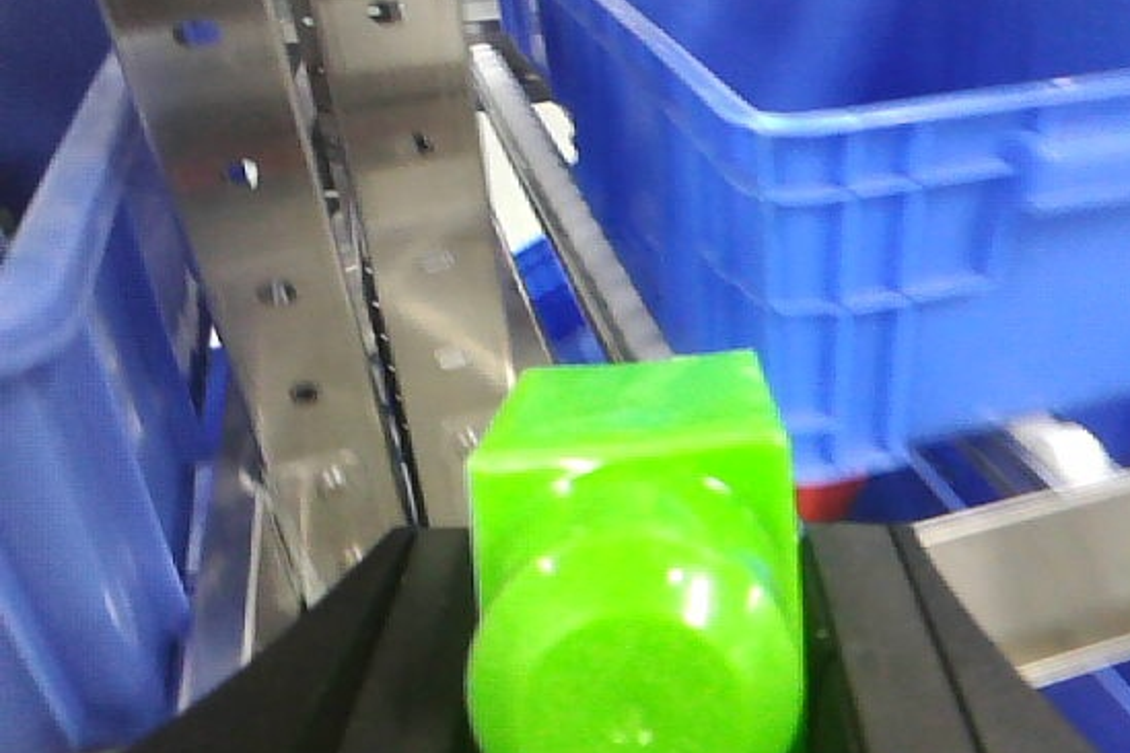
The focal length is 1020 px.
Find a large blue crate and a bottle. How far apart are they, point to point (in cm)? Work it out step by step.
Large blue crate: pixel (976, 165), depth ≈ 39.5 cm
Bottle: pixel (639, 667), depth ≈ 8.3 cm
Difference across the image ≈ 15.6 cm
Depth difference = 39.5 − 8.3 = 31.2 cm
Distance = √(difference across the image² + depth difference²) = √(15.6² + 31.2²) = 34.9 cm
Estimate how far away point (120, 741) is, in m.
0.372
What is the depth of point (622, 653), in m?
0.082
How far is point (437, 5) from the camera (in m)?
0.345
